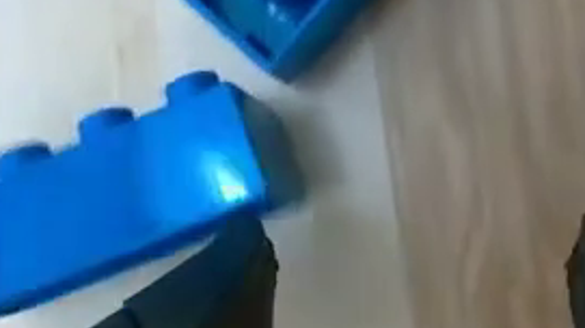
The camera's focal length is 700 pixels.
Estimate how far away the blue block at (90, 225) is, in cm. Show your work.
True size ≈ 2.0 cm
Opposite edges: (61, 152), (109, 272)
Size in pixels = √((109 - 61)² + (272 - 152)²) = 129 px
Depth = focal length · true size / size in pixels = 700 · 2.0 / 129 = 10.9 cm
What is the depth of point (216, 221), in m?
0.110
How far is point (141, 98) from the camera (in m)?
0.141
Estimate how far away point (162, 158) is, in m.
0.109
